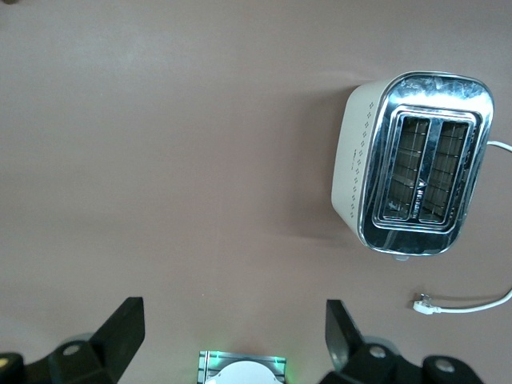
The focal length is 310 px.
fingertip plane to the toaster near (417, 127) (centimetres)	27
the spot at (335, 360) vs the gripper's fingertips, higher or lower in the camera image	lower
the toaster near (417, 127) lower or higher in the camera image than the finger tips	higher
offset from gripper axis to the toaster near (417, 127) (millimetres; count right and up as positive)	[229, 119]
